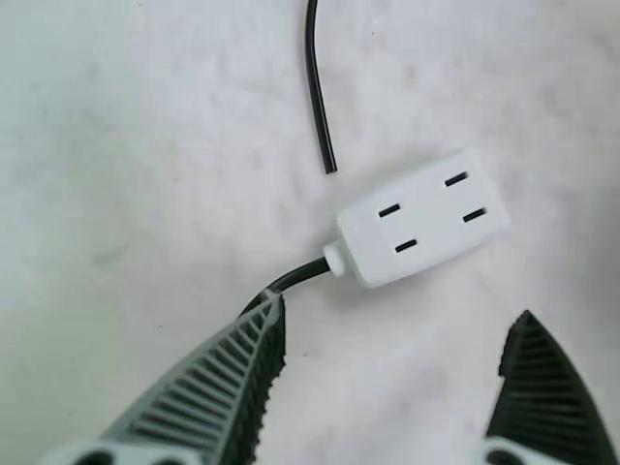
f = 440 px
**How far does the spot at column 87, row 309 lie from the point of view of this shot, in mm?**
168 millimeters

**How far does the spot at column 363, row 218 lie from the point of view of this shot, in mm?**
133 millimeters

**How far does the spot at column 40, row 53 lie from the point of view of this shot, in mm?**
178 millimeters

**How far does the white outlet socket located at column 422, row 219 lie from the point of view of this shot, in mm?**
131 millimeters

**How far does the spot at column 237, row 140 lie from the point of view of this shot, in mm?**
161 millimeters

